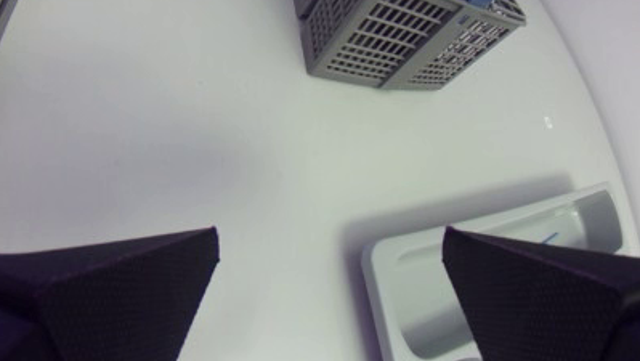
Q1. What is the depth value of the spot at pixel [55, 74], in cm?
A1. 19.3

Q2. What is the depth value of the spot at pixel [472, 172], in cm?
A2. 32.4

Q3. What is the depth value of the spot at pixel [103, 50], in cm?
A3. 21.4

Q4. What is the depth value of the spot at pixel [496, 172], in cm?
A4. 34.1

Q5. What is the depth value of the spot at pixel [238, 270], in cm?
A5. 20.9

